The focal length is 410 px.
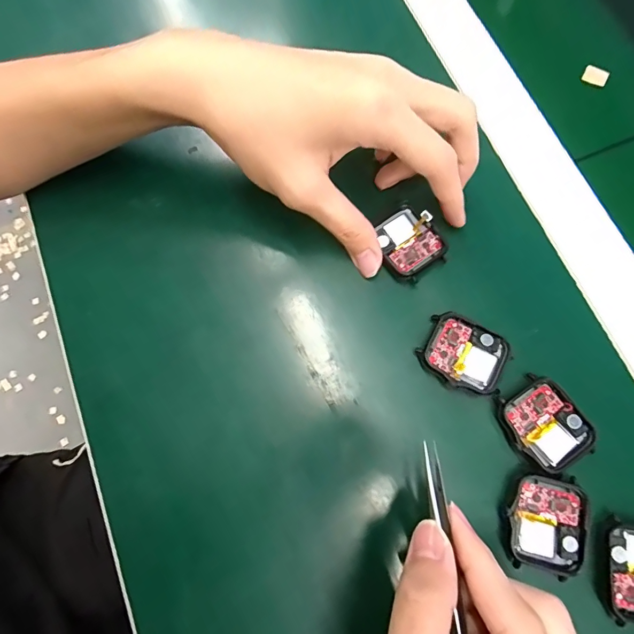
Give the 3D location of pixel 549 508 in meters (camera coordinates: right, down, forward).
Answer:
(0.118, 0.097, 0.208)

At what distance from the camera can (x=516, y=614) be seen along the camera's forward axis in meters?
0.149

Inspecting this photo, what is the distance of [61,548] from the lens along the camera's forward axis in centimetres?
33.4

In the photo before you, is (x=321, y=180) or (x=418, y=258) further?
(x=418, y=258)

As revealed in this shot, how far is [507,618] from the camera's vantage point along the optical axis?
5.83 inches

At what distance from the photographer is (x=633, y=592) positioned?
19.8cm

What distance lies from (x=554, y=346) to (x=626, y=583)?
0.575 ft

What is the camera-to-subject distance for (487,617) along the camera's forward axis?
0.151m

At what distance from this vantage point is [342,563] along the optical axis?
0.740 ft

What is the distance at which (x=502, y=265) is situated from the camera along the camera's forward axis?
342mm

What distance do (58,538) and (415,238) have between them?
36.6 centimetres

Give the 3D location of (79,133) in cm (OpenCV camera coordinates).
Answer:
(-13.0, -10.0, 22.4)

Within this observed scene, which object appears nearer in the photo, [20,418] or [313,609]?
[313,609]

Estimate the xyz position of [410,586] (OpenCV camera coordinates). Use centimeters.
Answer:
(3.6, 10.3, 15.7)

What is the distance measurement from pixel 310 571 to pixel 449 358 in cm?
14.1

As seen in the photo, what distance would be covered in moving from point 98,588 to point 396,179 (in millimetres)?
391

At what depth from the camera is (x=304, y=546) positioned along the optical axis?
9.26 inches

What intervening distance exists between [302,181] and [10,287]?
114.7 centimetres

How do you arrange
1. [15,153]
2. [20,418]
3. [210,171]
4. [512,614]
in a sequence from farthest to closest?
[20,418] → [210,171] → [15,153] → [512,614]

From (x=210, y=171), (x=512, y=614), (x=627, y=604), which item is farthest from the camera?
(x=210, y=171)

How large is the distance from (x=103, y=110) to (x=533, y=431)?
0.916 ft

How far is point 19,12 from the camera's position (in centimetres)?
36.7

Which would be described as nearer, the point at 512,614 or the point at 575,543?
the point at 512,614
